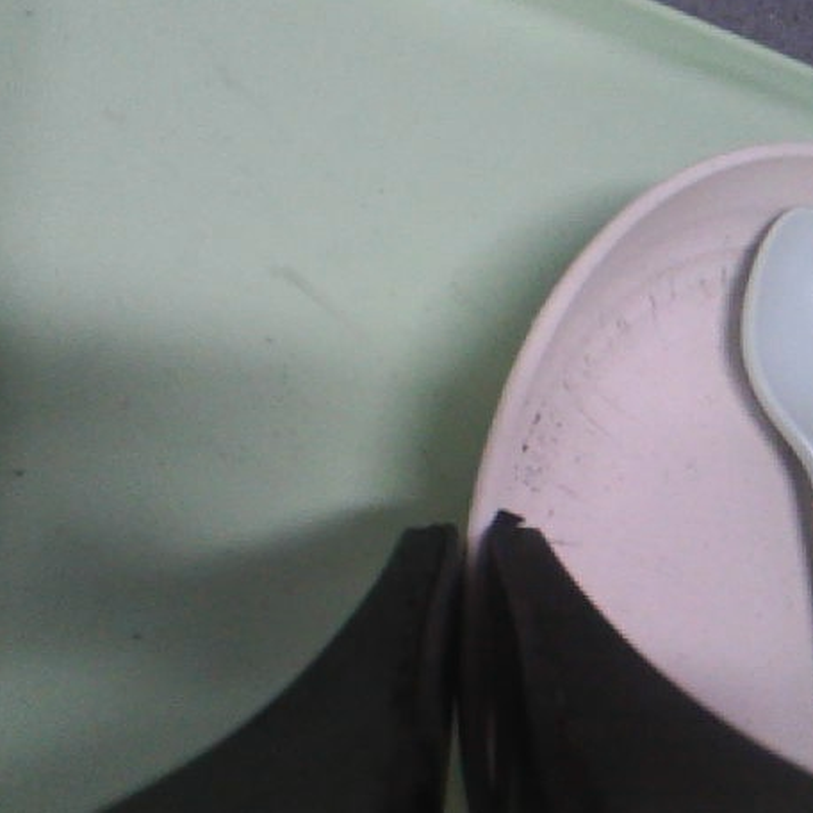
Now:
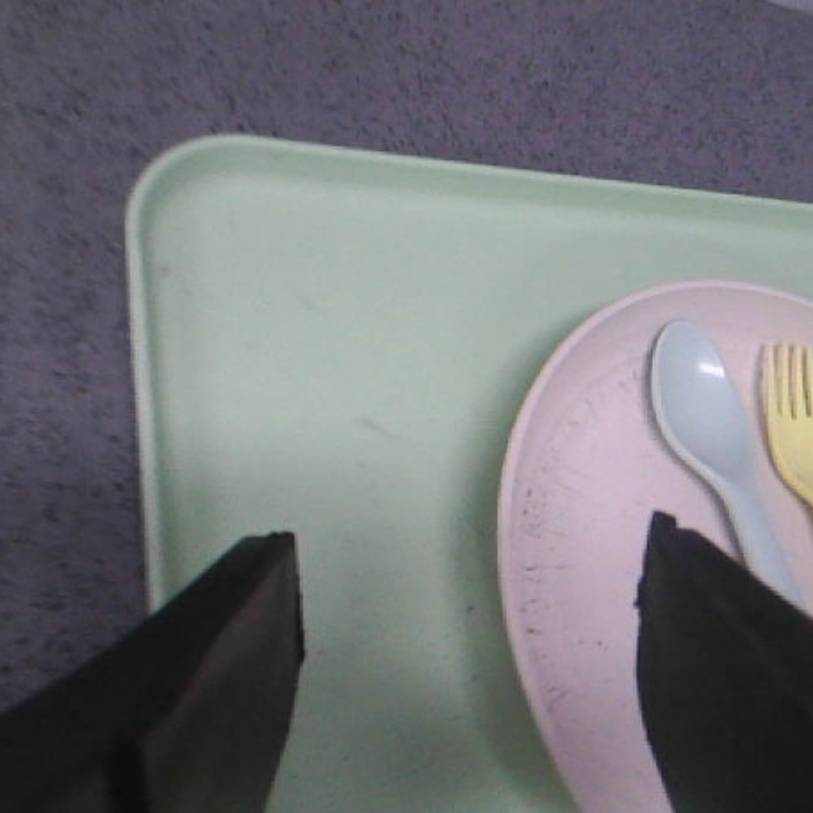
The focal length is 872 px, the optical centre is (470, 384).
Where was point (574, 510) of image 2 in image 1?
[594, 462]
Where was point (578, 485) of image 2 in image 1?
[603, 427]
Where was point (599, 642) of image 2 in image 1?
hidden
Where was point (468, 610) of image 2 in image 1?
hidden
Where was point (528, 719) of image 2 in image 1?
hidden
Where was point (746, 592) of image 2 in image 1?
on the gripper
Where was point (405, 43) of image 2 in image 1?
out of view
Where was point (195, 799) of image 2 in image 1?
on the gripper
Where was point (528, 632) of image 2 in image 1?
hidden
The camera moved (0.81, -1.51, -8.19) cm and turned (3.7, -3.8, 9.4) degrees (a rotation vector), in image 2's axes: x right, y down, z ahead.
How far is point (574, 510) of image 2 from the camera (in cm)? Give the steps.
Match in image 1: (594, 462)
Lens distortion: small
With the camera's turn undone = (594, 462) rotated by (-3.7, 3.8, -9.4) degrees = (671, 494)
Disparity in x = 671 - 574 = 97 px
Pixels from centre = 671 - 470 = 201 px
Depth = (focal length * move right - pixels from centre * move ahead) / disparity = (872 * 0.81 - 201 * (-8.19)) / 97 = (706.32 - (-1646.19)) / 97 = 2352.51 / 97 = 24.3 cm
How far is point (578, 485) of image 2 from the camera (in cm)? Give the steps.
Match in image 1: (603, 427)
Lens distortion: small
With the camera's turn undone = (603, 427) rotated by (-3.7, 3.8, -9.4) degrees = (673, 457)
Disparity in x = 673 - 578 = 95 px
Pixels from centre = 673 - 470 = 203 px
Depth = (focal length * move right - pixels from centre * move ahead) / disparity = (872 * 0.81 - 203 * (-8.19)) / 95 = (706.32 - (-1662.57)) / 95 = 2368.89 / 95 = 24.9 cm
